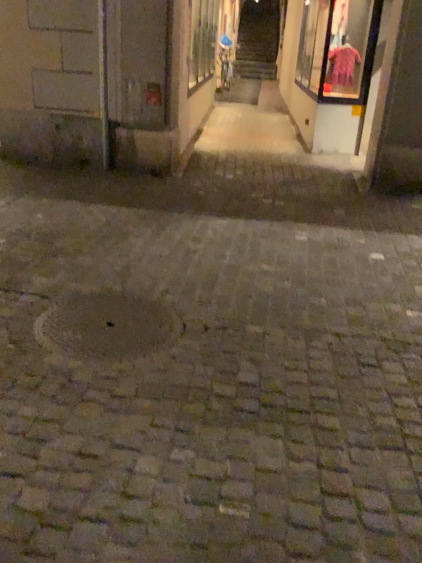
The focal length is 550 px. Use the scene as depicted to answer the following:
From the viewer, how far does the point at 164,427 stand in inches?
78.5

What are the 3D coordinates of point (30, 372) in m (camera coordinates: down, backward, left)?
(0.38, -2.27, 0.74)

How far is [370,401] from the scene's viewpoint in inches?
88.8

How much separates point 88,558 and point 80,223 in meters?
3.00

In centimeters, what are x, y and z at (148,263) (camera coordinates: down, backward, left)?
(-12, -355, 40)

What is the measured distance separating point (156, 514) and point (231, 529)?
0.23 m

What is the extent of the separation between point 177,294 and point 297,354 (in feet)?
2.83

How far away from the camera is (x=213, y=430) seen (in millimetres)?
2005

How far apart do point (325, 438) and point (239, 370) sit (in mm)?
535

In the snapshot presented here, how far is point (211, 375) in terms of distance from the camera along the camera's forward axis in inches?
92.8

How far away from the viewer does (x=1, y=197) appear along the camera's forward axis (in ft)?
15.2

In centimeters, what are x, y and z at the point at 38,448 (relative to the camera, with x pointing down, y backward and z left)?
(56, -183, 57)

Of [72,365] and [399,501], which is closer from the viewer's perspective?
[399,501]

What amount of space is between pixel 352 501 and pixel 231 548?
0.44 metres

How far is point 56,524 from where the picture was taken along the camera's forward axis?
5.04 feet

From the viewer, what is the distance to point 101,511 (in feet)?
5.23

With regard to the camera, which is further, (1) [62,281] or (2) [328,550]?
(1) [62,281]

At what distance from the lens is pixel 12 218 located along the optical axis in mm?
4158

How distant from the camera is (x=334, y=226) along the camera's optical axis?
447cm

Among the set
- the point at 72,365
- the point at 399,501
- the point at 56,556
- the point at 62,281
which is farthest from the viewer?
the point at 62,281

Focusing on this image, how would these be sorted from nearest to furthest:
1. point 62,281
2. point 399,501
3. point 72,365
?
point 399,501
point 72,365
point 62,281

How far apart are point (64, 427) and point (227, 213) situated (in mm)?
2929
